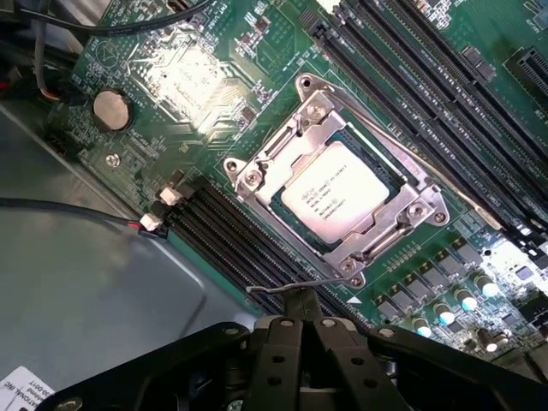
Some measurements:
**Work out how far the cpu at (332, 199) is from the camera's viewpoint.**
Estimated at 6.6 in.

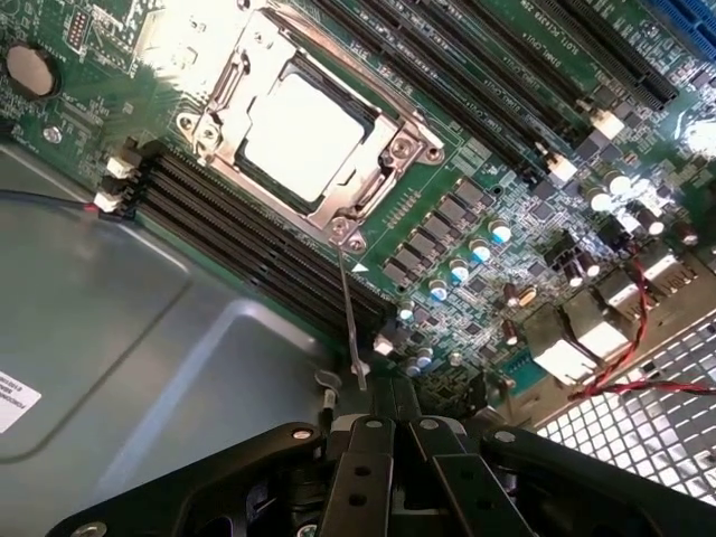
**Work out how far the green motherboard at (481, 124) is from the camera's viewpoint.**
Estimated at 6.8 in.

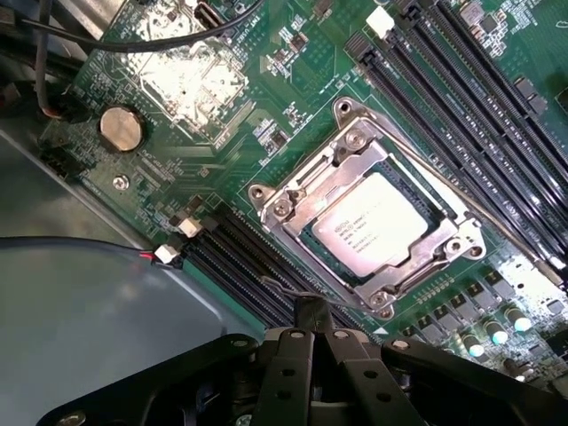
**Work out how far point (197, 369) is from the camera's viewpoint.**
Estimated at 3.5 in.

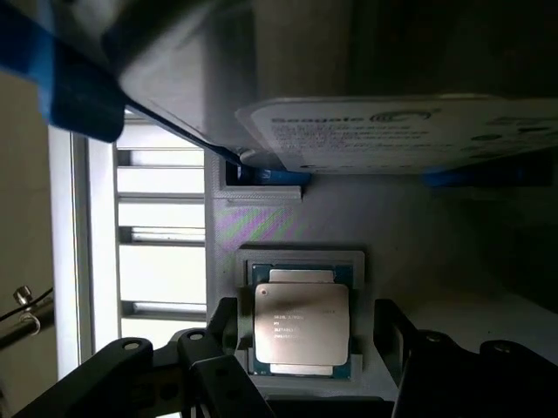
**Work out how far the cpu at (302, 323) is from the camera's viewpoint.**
Estimated at 6.0 in.

